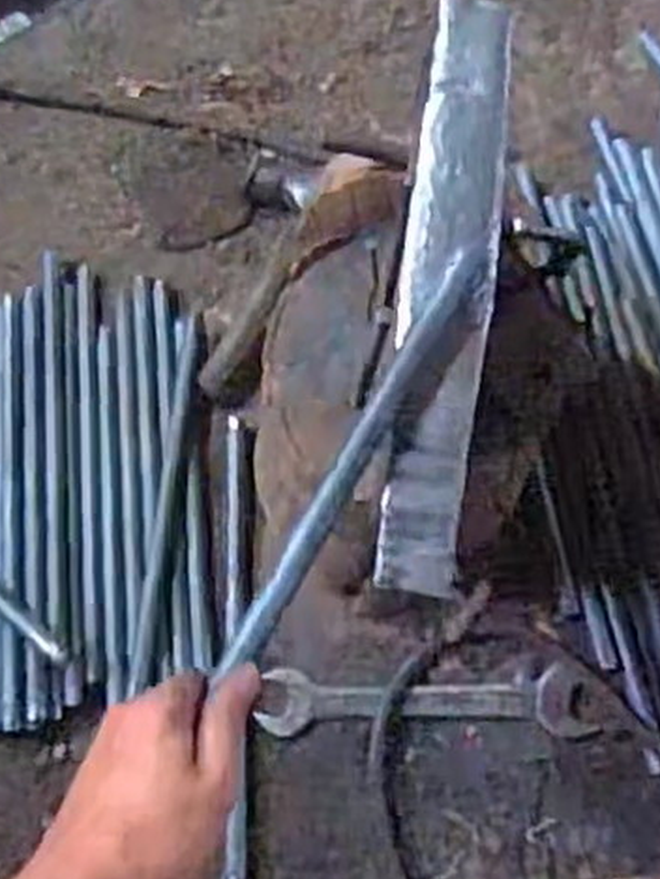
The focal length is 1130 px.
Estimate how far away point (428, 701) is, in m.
0.800
